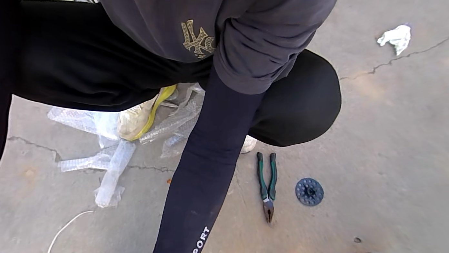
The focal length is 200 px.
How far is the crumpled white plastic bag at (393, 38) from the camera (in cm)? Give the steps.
Edge pixels: (382, 46), (403, 24)
True size across the line of sight ≈ 10.7 cm
Apparent size = √((403 − 382)² + (46 − 24)²) = 30 px
Distance from the camera = focal length × true size / apparent size = 200 × 10.7 / 30 = 71.3 cm
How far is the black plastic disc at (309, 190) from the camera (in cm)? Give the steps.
Edge pixels: (295, 192), (324, 192)
True size across the line of sight ≈ 8.5 cm
Apparent size = 324 − 295 = 29 px
Distance from the camera = focal length × true size / apparent size = 200 × 8.5 / 29 = 58.6 cm
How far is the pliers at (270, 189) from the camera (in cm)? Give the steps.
Edge pixels: (269, 155), (271, 222)
True size across the line of sight ≈ 19.6 cm
Apparent size = √((271 − 269)² + (222 − 155)²) = 67 px
Distance from the camera = focal length × true size / apparent size = 200 × 19.6 / 67 = 58.5 cm
